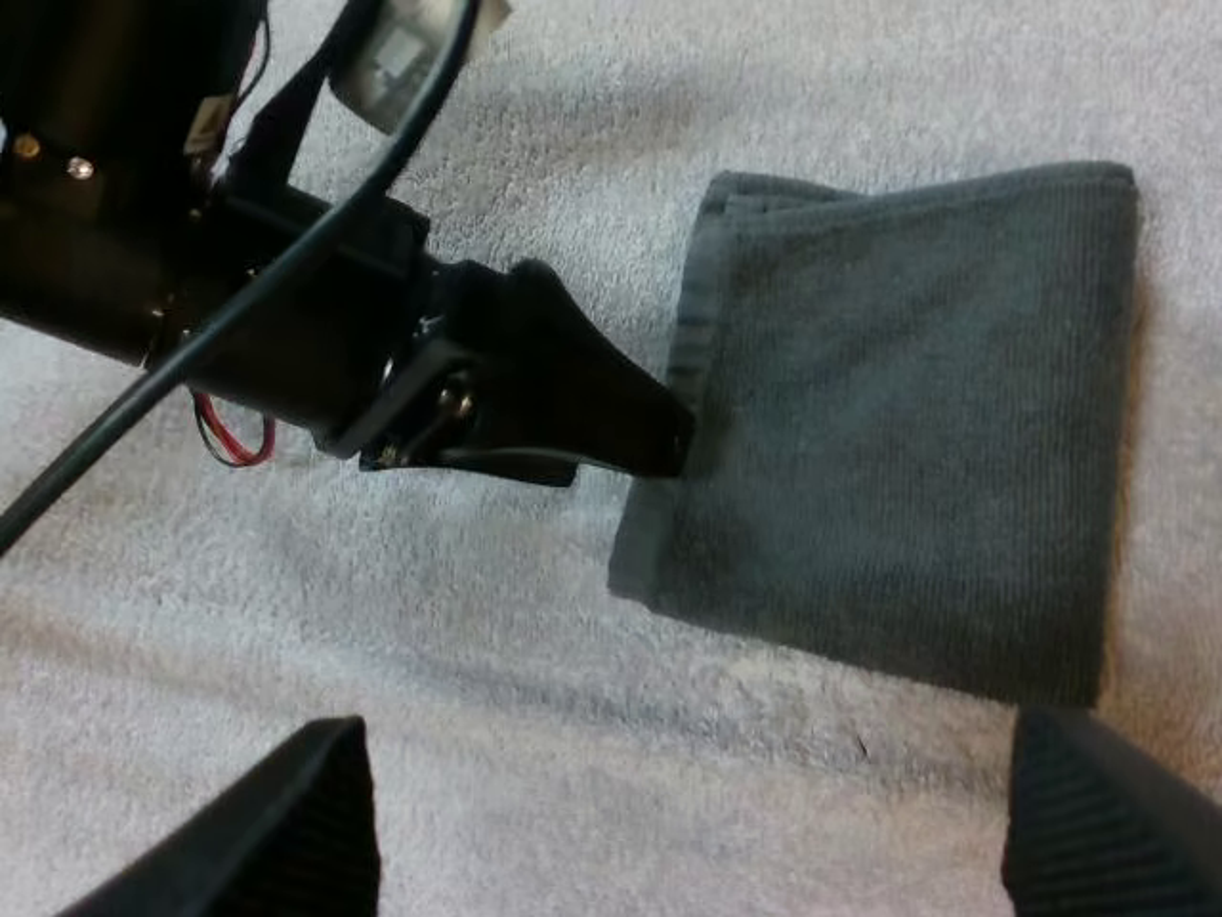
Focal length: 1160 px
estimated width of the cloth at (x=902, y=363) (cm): 12.2
